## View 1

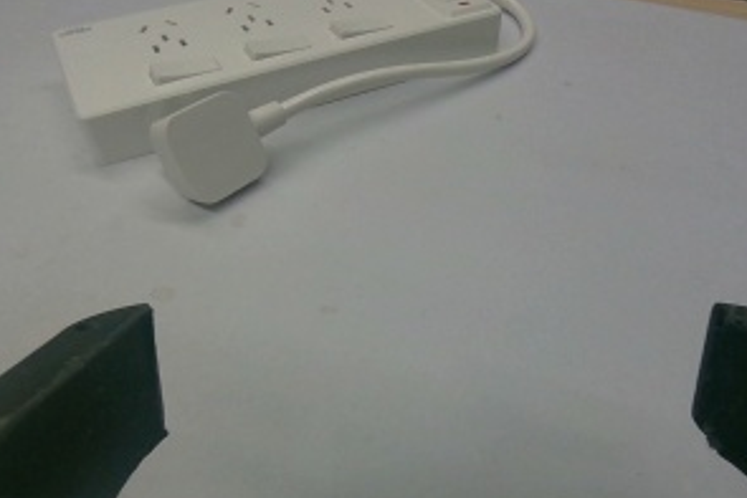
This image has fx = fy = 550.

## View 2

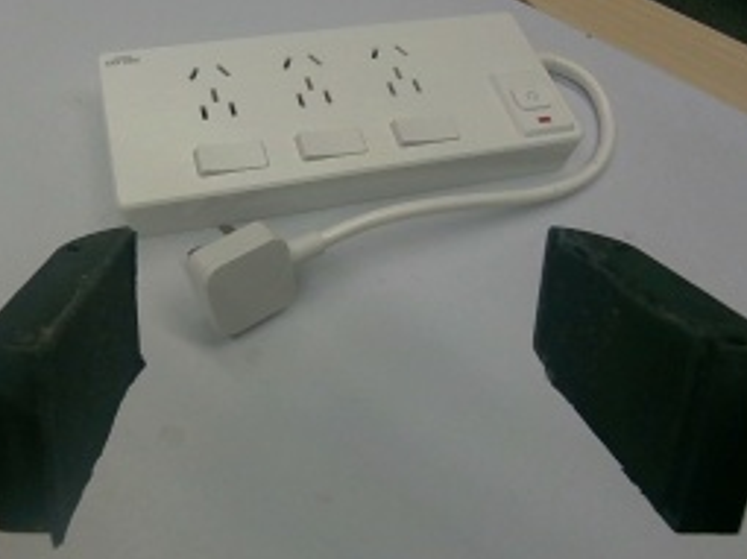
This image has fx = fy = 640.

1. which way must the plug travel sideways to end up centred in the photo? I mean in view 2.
right
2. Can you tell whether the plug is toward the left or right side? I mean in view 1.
left
